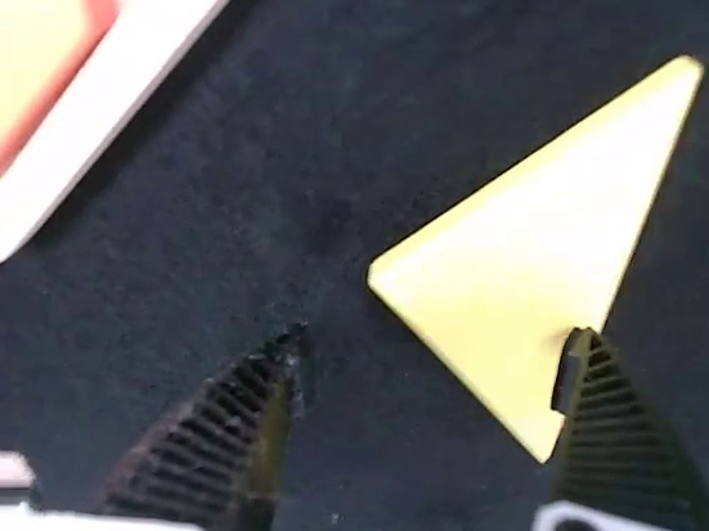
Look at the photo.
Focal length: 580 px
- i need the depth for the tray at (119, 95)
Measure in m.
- 0.108 meters
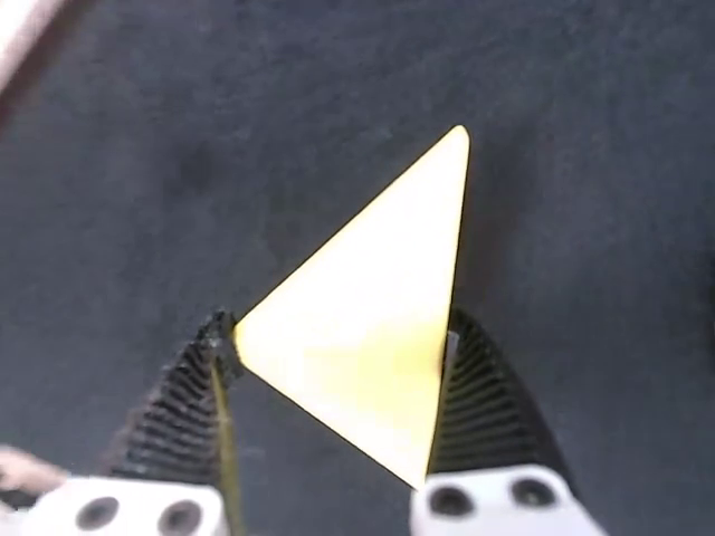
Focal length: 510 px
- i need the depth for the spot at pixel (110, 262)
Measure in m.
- 0.145 meters
